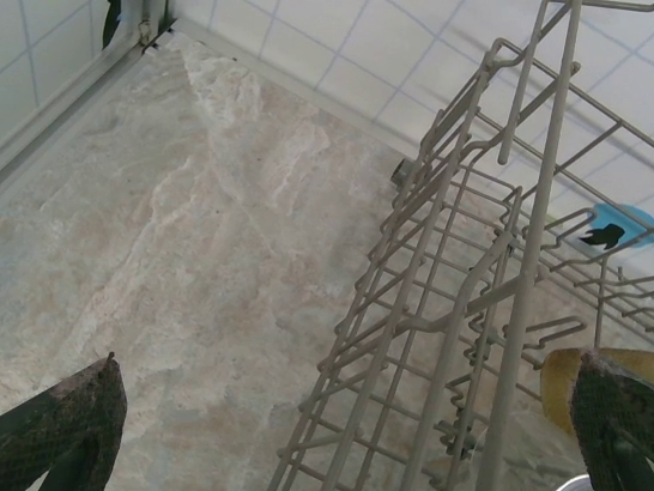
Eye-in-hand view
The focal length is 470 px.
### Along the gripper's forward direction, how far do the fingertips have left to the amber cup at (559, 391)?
about 171 mm

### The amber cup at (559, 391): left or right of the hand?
right

